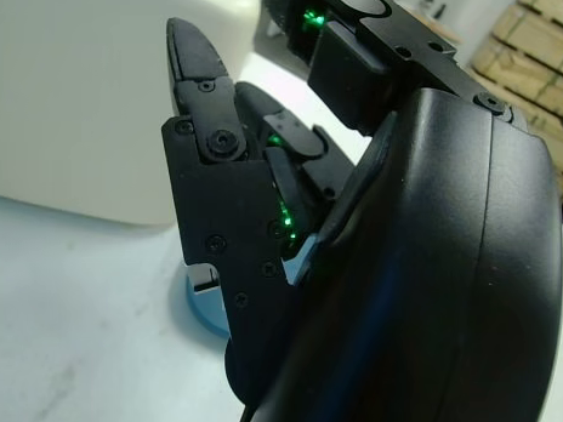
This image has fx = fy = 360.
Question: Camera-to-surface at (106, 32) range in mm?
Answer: 168 millimeters

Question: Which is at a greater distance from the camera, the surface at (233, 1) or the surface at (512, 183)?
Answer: The surface at (233, 1)

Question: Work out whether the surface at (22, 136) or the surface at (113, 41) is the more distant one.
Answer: The surface at (22, 136)

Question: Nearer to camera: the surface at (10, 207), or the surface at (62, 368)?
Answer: The surface at (62, 368)

